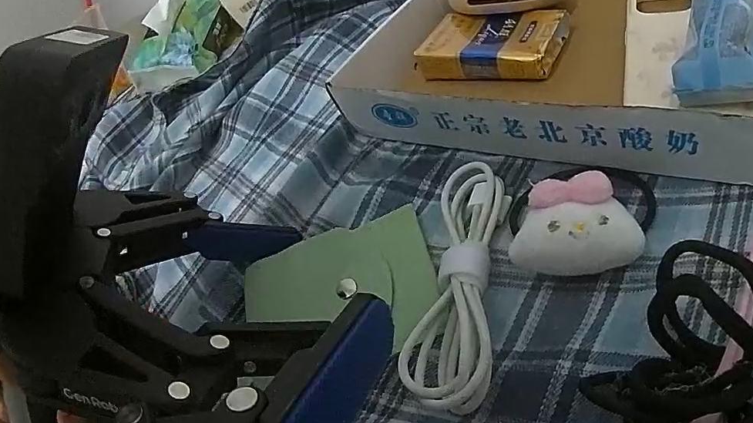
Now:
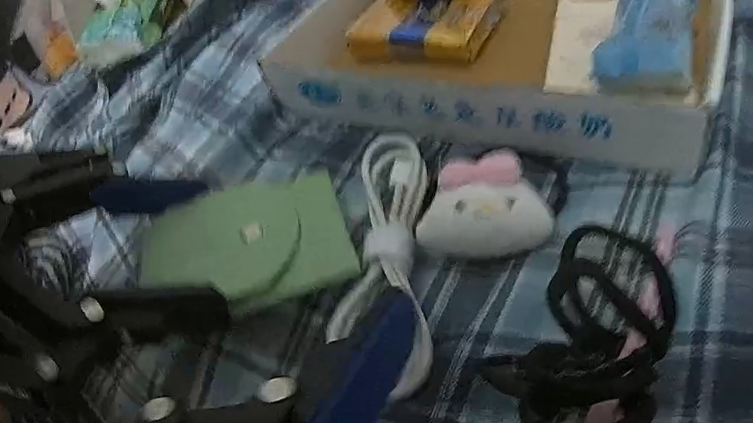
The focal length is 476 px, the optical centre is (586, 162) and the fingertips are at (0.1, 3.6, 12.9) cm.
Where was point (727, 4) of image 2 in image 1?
out of view
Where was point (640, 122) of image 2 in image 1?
[725, 135]
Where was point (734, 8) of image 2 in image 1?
out of view
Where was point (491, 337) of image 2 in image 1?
[590, 356]
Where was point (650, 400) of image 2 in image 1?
[752, 411]
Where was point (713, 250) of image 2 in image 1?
out of view
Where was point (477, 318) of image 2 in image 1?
[576, 337]
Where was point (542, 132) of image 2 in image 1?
[626, 148]
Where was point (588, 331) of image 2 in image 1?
[687, 346]
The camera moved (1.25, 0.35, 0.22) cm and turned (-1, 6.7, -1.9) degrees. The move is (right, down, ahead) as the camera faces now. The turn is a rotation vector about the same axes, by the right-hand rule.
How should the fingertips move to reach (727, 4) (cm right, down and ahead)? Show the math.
Same point in image 1: out of view, so can't triangulate
Estimated depth ≈ 21.6 cm
Right of the camera ≈ 6.9 cm
Down from the camera ≈ -7.8 cm
From the fingertips = (right, down, depth) - fingertips = (6.9, -7.8, 21.6) - (0.1, 3.6, 12.9) = (6.8, -11.4, 8.7) cm
Would closing now pinch that exact spot? no
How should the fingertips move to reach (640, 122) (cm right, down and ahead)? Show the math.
Same point in image 1: (725, 135)
Lens distortion: too large to triangulate
Estimated depth ≈ 17.8 cm
Right of the camera = (x - centre x) · depth / focal length = (640 - 586) · 17.8 / 476 = 2.0 cm
Down from the camera = (y - centre y) · depth / focal length = (122 - 162) · 17.8 / 476 = -1.5 cm
From the fingertips = (right, down, depth) - fingertips = (2.0, -1.5, 17.8) - (0.1, 3.6, 12.9) = (1.9, -5.1, 4.9) cm
Would closing now pinch that exact spot? no
